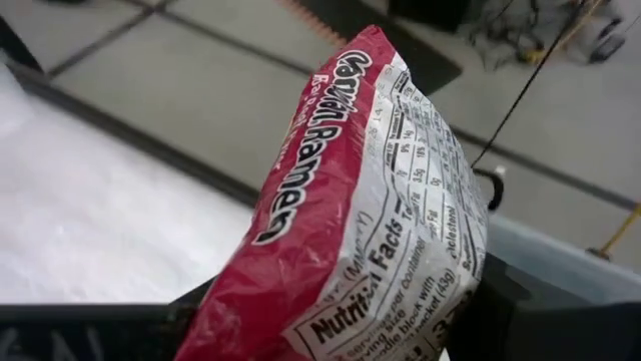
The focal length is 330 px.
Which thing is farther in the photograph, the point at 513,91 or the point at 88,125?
the point at 513,91

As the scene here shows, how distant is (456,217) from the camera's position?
0.07 meters

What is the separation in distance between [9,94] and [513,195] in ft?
4.99

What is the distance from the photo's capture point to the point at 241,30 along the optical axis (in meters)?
1.77

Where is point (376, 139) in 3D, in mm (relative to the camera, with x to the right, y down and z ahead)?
(12, -9, 74)

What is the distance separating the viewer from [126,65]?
1552 mm

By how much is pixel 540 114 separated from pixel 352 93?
1974mm

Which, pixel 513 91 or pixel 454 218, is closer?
pixel 454 218

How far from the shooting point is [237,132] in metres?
1.40

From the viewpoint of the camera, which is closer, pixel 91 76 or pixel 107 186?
pixel 107 186

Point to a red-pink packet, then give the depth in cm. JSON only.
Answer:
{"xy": [371, 221], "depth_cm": 6.1}

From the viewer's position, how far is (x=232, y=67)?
1597 millimetres

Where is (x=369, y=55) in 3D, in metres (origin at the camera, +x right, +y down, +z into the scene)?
(0.013, -0.035, 0.090)

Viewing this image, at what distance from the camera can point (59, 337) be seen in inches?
1.39

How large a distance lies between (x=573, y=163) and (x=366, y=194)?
1880 millimetres

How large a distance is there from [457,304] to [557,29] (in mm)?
2707

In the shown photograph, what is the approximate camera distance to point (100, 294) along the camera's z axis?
29.6 centimetres

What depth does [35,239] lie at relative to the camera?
31.9 cm
